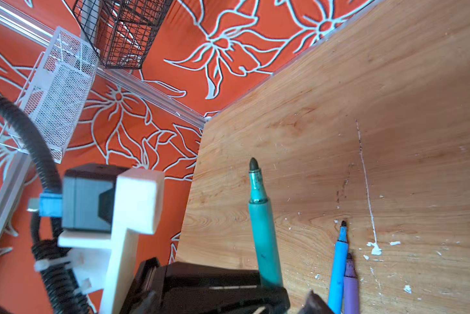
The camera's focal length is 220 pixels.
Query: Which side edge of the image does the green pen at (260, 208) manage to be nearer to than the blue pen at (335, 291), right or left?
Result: left
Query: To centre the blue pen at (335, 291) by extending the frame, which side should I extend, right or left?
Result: right
